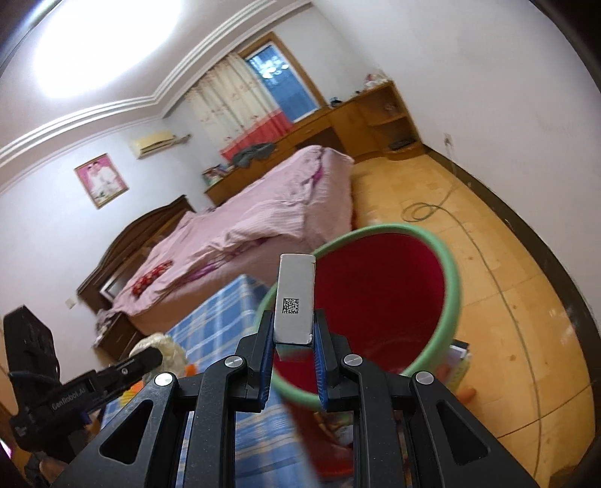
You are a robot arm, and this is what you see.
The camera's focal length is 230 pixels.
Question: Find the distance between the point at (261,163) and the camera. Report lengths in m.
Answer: 3.092 m.

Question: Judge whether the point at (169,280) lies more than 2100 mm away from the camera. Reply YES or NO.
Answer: NO.

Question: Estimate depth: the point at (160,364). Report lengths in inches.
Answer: 5.9 in.

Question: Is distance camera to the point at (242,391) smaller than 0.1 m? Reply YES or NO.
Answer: YES.

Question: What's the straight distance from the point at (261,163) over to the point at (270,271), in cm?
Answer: 260.0 cm.

